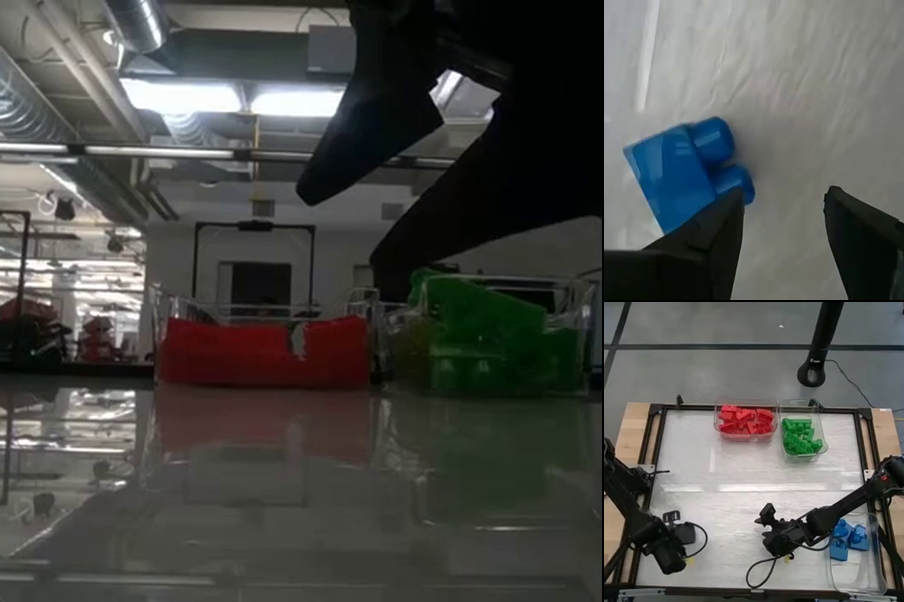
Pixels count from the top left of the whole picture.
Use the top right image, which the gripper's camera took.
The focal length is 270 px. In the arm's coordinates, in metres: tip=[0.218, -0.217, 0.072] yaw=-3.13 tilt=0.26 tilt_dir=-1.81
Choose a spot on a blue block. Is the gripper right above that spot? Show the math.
Blue block: pixel (686, 170)
Spot straight below the gripper: (758, 169)
Gap right in the picture ≈ -0.044 m
Gap up in the picture ≈ 0.006 m
Picture right, in the arm's axes = (cos(yaw), sin(yaw)) = (cos(-3.13), sin(-3.13)) = (-1.000, -0.012)
Picture up, in the arm's axes = (-sin(yaw), cos(yaw)) = (0.012, -1.000)
Move = gap right · picture right + gap up · picture up = -0.044 · (-1.000, -0.012) + 0.006 · (0.012, -1.000) = (0.044, -0.005) m
Target = tip + move = (0.218, -0.217) + (0.044, -0.005) = (0.262, -0.222) m
Distance to move = √(0.044² + (-0.005)²) = 0.044 m
Lined up (within 0.02 m)? 0.044 ≥ 0.02, so no
